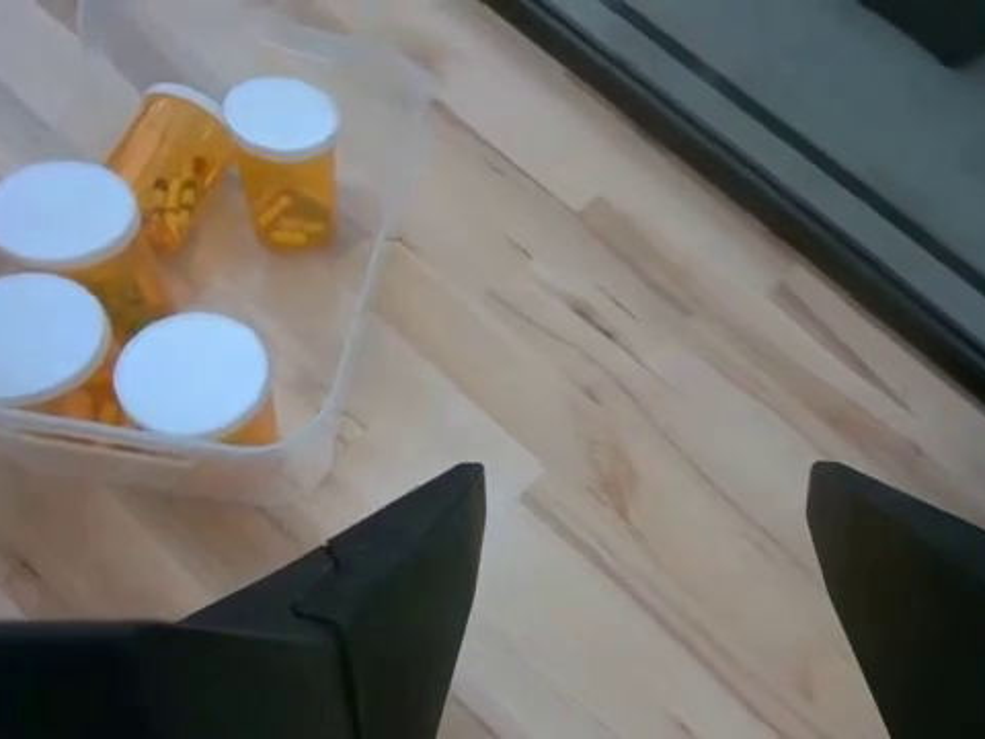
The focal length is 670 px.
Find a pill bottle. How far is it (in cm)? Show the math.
Location: (280, 113)
Opposite edges: (271, 78), (315, 245)
Apparent size = √((315 − 271)² + (245 − 78)²) = 173 px
Physical size ≈ 7.7 cm
Depth = focal length × physical size / apparent size = 670 × 7.7 / 173 = 29.8 cm
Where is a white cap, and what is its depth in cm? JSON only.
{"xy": [19, 337], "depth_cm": 20.7}
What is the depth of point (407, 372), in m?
0.314
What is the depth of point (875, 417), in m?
0.379
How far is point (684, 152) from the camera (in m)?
0.435
